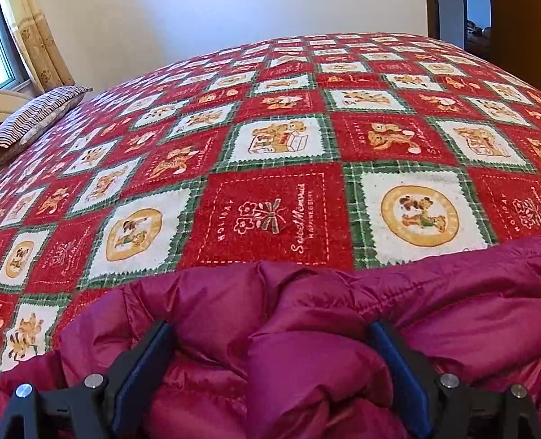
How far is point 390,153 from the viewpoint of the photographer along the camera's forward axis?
0.19 meters

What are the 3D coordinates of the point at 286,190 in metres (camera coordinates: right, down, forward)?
(0.011, -0.019, 0.179)

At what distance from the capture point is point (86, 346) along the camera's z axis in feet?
0.29

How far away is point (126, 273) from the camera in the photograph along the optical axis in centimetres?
15.6

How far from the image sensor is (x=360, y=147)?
20.4 cm

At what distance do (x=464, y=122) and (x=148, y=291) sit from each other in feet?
1.03

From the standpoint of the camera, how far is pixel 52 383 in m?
0.08

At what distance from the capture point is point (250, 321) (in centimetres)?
9.5

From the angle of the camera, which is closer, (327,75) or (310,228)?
(310,228)

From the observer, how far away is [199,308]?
100 mm

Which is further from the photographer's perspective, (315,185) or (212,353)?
(315,185)

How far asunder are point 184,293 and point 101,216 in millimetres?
166

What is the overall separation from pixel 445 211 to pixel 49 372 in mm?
231

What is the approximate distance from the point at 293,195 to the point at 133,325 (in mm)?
120

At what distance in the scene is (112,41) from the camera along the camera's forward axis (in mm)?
1444

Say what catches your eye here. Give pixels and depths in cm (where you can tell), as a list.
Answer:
- red patchwork bed quilt (276, 207): 16.9 cm
- striped pillow (28, 122)

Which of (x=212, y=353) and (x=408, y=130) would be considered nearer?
(x=212, y=353)

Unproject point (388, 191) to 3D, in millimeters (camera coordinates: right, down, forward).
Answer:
(75, -19, 164)
